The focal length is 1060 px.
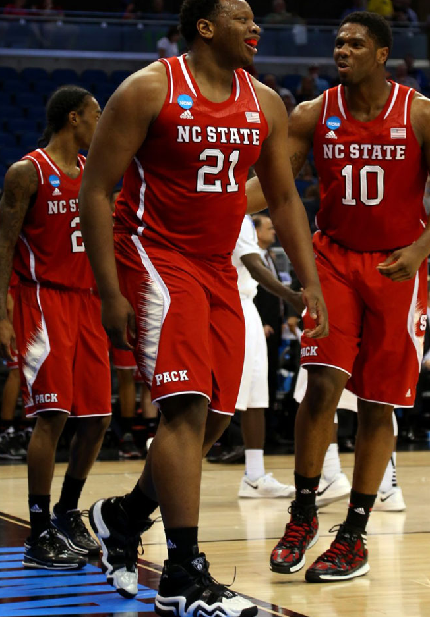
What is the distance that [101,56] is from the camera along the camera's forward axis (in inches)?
667

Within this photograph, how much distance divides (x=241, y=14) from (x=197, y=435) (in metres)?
1.37

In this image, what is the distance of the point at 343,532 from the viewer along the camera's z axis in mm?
4096

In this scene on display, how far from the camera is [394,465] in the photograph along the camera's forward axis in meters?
6.09

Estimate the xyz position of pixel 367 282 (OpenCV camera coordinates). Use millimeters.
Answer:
(590, -100, 4105)

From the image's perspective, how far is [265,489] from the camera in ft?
20.9

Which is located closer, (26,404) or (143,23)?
(26,404)

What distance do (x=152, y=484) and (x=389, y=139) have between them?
5.46 feet

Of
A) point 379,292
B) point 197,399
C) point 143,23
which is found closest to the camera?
point 197,399

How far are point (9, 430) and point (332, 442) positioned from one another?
3524 millimetres

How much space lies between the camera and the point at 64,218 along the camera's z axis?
14.6ft

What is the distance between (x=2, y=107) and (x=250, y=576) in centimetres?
1236

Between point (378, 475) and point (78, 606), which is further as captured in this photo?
point (378, 475)

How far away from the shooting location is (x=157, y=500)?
11.5 ft

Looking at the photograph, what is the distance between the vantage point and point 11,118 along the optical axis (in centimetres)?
1509

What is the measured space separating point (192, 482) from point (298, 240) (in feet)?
3.26

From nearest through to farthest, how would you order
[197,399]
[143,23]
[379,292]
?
1. [197,399]
2. [379,292]
3. [143,23]

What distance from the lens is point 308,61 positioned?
1781cm

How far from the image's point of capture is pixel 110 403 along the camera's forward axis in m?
4.47

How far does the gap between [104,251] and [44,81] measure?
43.8ft

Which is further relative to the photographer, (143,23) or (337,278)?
(143,23)

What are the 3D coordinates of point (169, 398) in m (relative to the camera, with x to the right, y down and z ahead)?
(-0.14, 0.28, 3.27)

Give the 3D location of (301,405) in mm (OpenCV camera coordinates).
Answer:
(347, 390, 4233)
